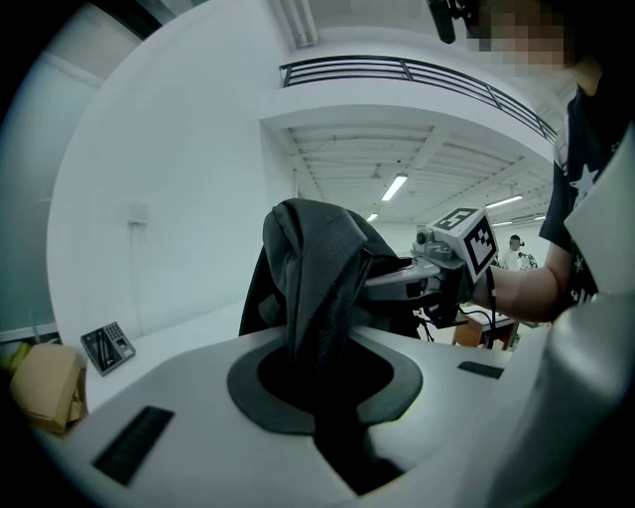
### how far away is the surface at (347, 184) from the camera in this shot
3.22m

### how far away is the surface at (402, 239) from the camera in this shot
5.19m

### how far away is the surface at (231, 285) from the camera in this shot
0.95m

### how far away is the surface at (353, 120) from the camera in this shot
1.39m

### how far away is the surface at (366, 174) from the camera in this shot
2.67m

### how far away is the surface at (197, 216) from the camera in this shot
0.67m

